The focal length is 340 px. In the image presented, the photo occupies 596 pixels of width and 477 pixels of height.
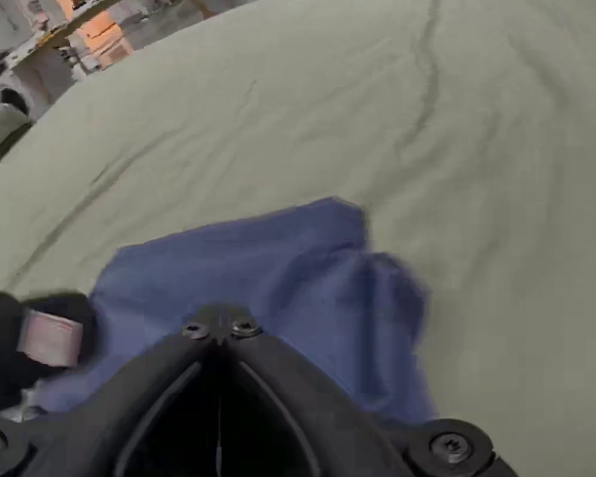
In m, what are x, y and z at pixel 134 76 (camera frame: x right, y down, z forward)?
(-0.454, -0.452, 0.795)

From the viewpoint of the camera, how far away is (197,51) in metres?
0.713

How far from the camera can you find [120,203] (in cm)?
37.8

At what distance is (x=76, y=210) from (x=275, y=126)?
0.306 m

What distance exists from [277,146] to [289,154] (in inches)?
0.91

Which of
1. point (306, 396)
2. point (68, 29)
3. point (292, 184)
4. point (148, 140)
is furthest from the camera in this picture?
point (68, 29)

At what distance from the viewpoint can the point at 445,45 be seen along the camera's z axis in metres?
0.361

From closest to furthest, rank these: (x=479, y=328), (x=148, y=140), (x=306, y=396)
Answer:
(x=306, y=396)
(x=479, y=328)
(x=148, y=140)

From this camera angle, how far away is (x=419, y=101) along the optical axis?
0.314 meters

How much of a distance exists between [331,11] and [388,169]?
0.486 meters

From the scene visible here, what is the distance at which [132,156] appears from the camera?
17.77 inches

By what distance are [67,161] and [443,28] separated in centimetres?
71.7

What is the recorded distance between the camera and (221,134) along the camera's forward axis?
0.403 m

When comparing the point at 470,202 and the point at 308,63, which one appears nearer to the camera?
the point at 470,202

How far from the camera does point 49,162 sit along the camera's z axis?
606mm

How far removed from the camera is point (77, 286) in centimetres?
30.4

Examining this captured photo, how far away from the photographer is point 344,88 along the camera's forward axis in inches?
14.68

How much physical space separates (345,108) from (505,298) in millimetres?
251

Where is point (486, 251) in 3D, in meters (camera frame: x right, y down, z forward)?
(0.124, 0.013, 0.205)

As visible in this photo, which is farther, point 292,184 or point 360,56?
point 360,56

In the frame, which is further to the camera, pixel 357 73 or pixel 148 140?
pixel 148 140

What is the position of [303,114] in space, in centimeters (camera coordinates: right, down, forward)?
(0.9, -13.9, 36.7)

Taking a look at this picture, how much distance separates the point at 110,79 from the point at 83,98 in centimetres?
11.8
